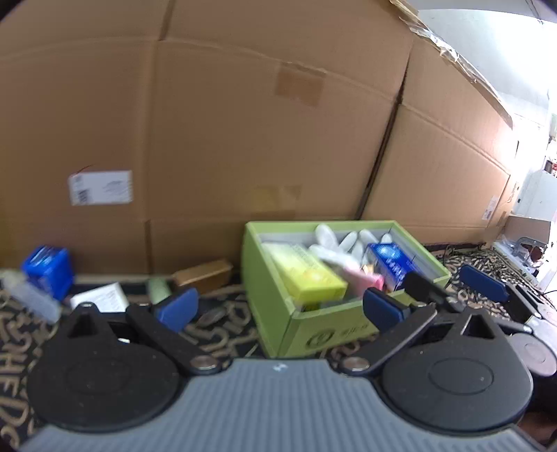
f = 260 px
Question: Measure the lime-green cardboard box at pixel [323, 334] to the spot at pixel [308, 275], straight line. Answer in a sentence.
Answer: My estimate is 2.9 inches.

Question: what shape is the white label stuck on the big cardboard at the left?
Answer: rectangular

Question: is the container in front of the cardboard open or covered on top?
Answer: open on top

Question: Which of the lime-green cardboard box at pixel [323, 334] or the spot at pixel [308, 275] is the shorter distance from the camera? Tell me briefly.
Answer: Going with the lime-green cardboard box.

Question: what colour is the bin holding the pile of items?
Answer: The bin is green.

Question: What's the spatial distance between the point at [328, 253] and the point at [342, 162]? Tell me briefly.
Answer: Close to 5.3 inches.

